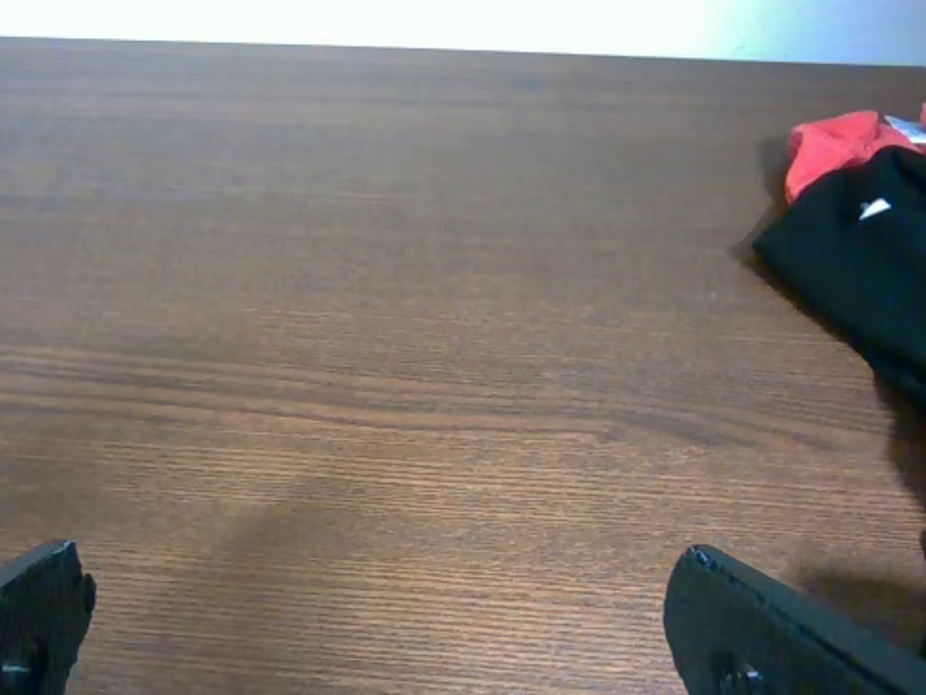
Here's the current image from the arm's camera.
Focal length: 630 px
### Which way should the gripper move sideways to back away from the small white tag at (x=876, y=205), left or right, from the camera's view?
left

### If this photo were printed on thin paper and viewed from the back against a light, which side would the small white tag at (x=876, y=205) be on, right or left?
left

